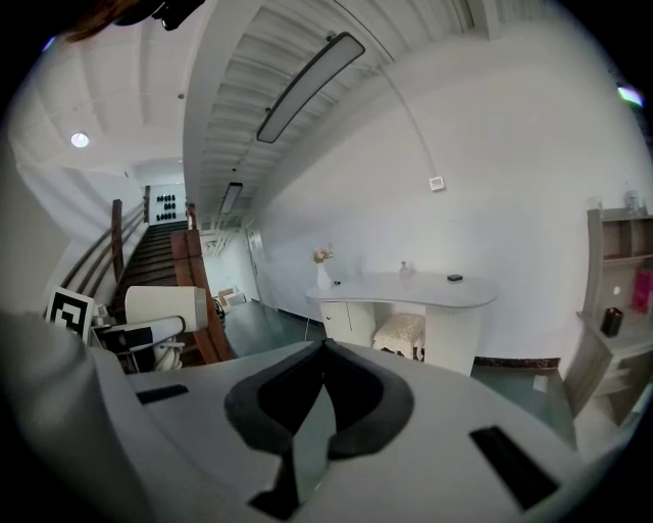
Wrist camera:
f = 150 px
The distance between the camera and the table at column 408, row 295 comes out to 0.66 m.
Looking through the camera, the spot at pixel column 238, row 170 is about 2.00 m away.
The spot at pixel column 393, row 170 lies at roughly 1.02 m from the camera.
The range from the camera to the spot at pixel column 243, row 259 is 4.27 m.
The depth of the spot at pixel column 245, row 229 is 3.71 m.
